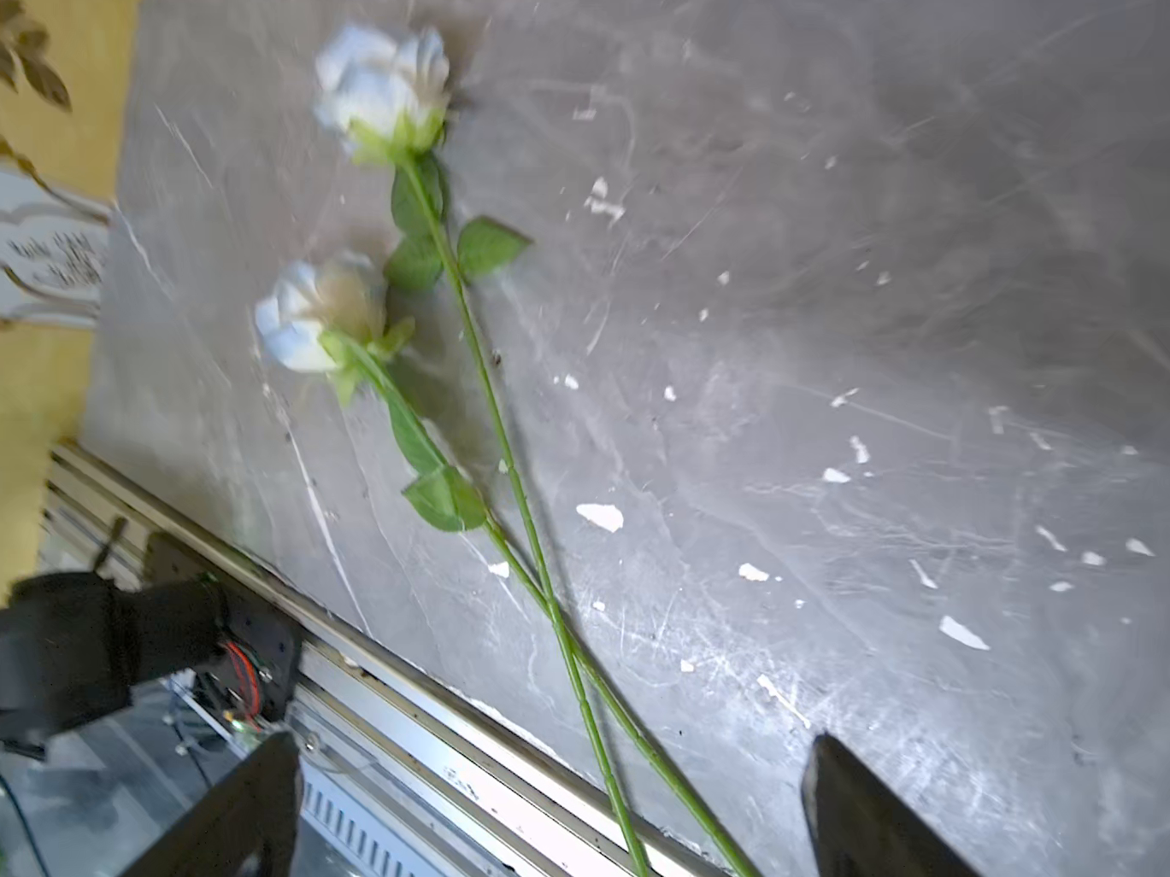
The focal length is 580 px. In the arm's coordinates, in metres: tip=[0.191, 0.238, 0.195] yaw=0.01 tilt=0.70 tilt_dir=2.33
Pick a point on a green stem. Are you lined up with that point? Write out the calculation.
Green stem: at (407, 167)
Going straight down, the gripper lands at: (756, 571)
Error right in the image ≈ -0.194 m
Error up in the image ≈ 0.209 m
Image right, in the arm's axes = (cos(yaw), sin(yaw)) = (cos(0.01), sin(0.01)) = (1.000, 0.010)
Image up, in the arm's axes = (-sin(yaw), cos(yaw)) = (-0.010, 1.000)
Move = error right · image right + error up · image up = -0.194 · (1.000, 0.010) + 0.209 · (-0.010, 1.000) = (-0.196, 0.207) m
Goal = tip + move = (0.191, 0.238) + (-0.196, 0.207) = (-0.005, 0.445) m
Distance to move = √((-0.196)² + 0.207²) = 0.285 m
Lined up (within 0.02 m)? 0.285 ≥ 0.02, so no
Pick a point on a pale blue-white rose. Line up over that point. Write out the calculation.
Pale blue-white rose: at (332, 295)
Going straight down, the gripper lands at: (756, 571)
Error right in the image ≈ -0.222 m
Error up in the image ≈ 0.133 m
Image right, in the arm's axes = (cos(yaw), sin(yaw)) = (cos(0.01), sin(0.01)) = (1.000, 0.010)
Image up, in the arm's axes = (-sin(yaw), cos(yaw)) = (-0.010, 1.000)
Move = error right · image right + error up · image up = -0.222 · (1.000, 0.010) + 0.133 · (-0.010, 1.000) = (-0.223, 0.131) m
Goal = tip + move = (0.191, 0.238) + (-0.223, 0.131) = (-0.032, 0.369) m
Distance to move = √((-0.223)² + 0.131²) = 0.259 m
Lined up before moving (within 0.02 m)? 0.259 ≥ 0.02, so no
